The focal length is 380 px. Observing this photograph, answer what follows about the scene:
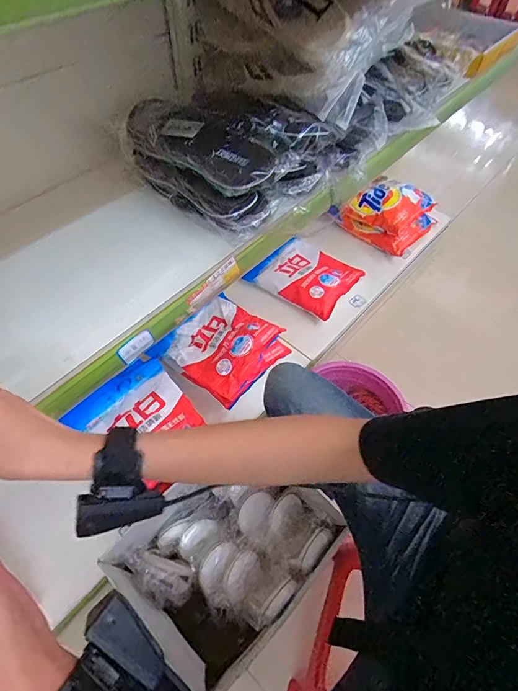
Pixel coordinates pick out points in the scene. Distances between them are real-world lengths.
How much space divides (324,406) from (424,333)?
1.16m

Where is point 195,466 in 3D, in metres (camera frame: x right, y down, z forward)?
(-0.054, 0.102, 0.321)

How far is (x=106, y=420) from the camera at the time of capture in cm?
87.1

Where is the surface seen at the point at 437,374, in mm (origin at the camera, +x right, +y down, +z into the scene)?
(716, 116, 1523)

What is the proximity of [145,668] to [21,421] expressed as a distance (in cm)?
20.9

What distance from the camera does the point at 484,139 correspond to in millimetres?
1949

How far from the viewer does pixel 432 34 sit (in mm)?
781

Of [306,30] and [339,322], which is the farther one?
[339,322]

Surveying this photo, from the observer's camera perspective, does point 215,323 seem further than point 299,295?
No

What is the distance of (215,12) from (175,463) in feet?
2.25

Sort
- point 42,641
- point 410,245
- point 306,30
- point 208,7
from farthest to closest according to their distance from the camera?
point 410,245, point 208,7, point 306,30, point 42,641

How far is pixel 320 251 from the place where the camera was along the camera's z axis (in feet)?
3.97

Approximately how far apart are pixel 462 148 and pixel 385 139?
186.5 cm

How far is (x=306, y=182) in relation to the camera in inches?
23.54

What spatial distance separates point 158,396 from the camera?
89.2 centimetres

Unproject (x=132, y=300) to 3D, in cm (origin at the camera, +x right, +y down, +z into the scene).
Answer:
(-18.8, -6.7, 56.1)

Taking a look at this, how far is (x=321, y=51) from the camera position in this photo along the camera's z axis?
1.727 ft

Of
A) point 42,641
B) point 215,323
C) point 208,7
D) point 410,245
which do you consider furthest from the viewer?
point 410,245

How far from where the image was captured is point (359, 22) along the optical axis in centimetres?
53.5

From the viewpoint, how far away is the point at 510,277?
140.9 centimetres

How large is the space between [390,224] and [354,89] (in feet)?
2.18

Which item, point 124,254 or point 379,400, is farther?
point 379,400

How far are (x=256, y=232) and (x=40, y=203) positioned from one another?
384 millimetres
